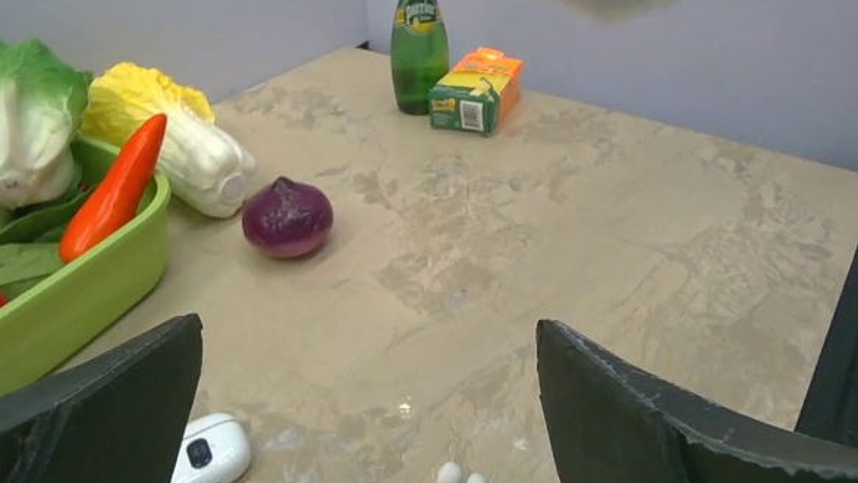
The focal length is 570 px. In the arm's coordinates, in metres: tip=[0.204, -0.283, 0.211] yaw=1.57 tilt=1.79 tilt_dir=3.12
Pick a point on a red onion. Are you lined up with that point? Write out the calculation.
Red onion: at (288, 216)
Spot straight below the gripper: below the image
Error right in the image ~ -0.090 m
Error up in the image ~ 0.281 m
Image right, in the arm's axes = (cos(yaw), sin(yaw)) = (cos(1.57), sin(1.57)) = (0.001, 1.000)
Image up, in the arm's axes = (-sin(yaw), cos(yaw)) = (-1.000, 0.001)
Move = error right * image right + error up * image up = -0.090 * (0.001, 1.000) + 0.281 * (-1.000, 0.001) = (-0.281, -0.090) m
Goal = tip + move = (0.204, -0.283) + (-0.281, -0.090) = (-0.077, -0.373) m
Length of the move = sqrt((-0.281)**2 + (-0.090)**2) = 0.295 m
Lined up (within 0.02 m)? 0.295 >= 0.02, so no
